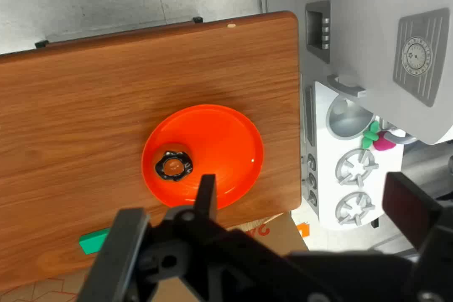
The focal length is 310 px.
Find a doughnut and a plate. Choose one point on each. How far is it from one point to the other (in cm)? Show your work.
Doughnut: pixel (173, 155), depth ~ 43.8 cm
Plate: pixel (229, 138), depth ~ 47.1 cm
Offset across the image ~ 8.3 cm
Depth offset = 47.1 - 43.8 = 3.3 cm
Total distance = sqrt(offset across the image**2 + depth offset**2) = sqrt(8.3**2 + 3.3**2) = 8.9 cm
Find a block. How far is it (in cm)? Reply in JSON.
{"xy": [90, 243], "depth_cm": 48.8}
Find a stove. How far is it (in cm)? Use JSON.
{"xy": [357, 189], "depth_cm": 108.6}
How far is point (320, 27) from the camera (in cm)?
73.5
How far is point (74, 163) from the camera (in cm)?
42.8
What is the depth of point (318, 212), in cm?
110.3
